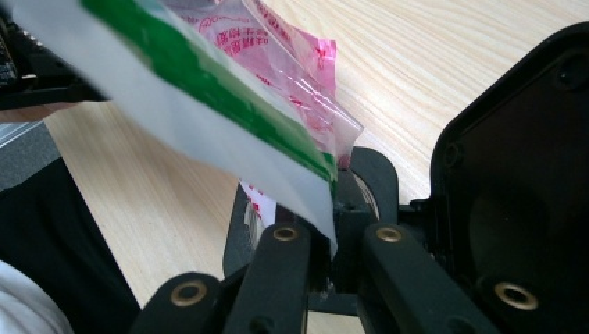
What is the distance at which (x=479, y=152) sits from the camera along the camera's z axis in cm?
10.3

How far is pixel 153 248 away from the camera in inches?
8.68

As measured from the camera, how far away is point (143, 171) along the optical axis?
0.810 ft

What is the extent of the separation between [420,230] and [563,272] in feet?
0.178

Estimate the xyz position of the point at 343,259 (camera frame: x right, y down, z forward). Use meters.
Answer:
(0.013, 0.024, 0.078)

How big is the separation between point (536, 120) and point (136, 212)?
0.246 meters

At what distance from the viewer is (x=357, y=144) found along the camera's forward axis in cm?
23.6

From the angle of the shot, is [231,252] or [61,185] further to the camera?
[61,185]

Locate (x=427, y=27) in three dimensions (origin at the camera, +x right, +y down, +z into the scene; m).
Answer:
(0.123, -0.129, 0.277)

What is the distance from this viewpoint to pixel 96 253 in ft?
0.987

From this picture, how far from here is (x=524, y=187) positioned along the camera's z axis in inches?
3.38

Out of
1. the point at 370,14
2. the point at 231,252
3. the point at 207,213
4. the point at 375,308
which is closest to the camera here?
the point at 375,308

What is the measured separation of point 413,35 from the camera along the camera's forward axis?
10.82 inches

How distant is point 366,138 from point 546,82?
15.9 centimetres

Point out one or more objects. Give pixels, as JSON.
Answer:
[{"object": "pink plastic bag", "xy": [292, 63]}]

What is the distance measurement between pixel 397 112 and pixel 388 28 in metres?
0.093

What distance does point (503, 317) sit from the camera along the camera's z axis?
5.4 cm

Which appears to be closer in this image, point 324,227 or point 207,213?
point 324,227
